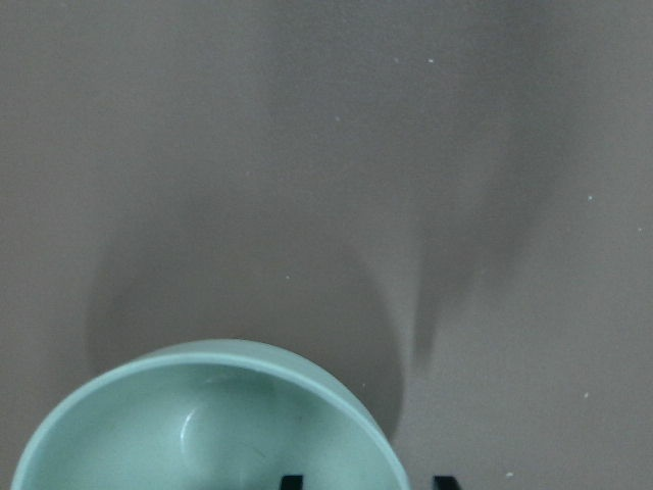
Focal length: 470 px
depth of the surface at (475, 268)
191 mm
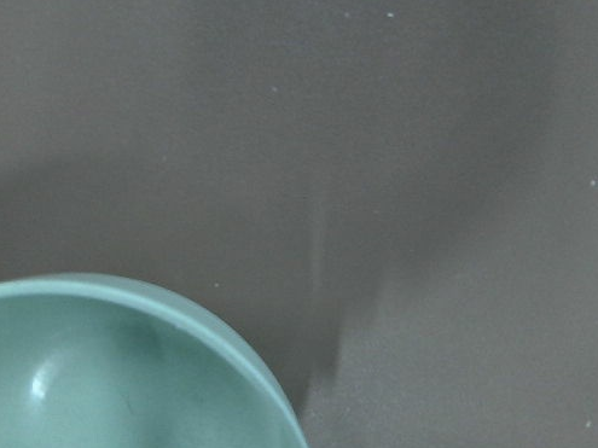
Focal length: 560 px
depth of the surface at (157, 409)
189 mm
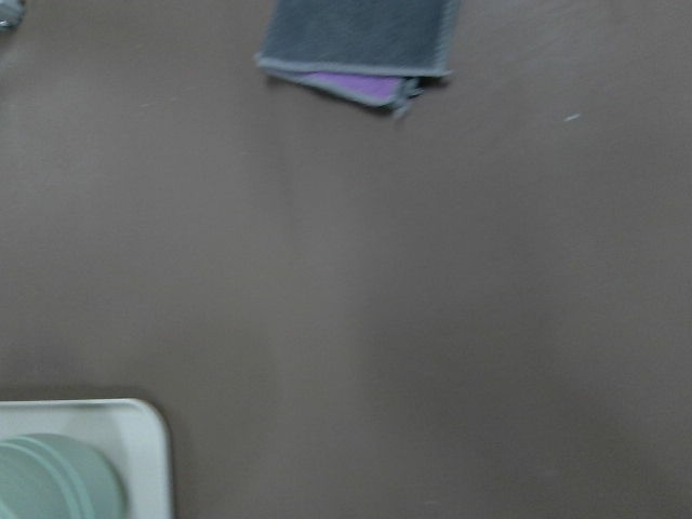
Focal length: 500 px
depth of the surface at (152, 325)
394 mm
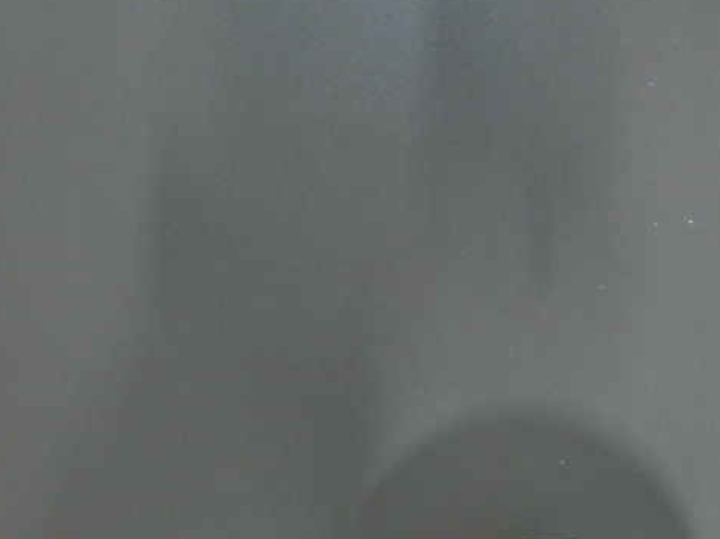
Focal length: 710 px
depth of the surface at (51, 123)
260 mm
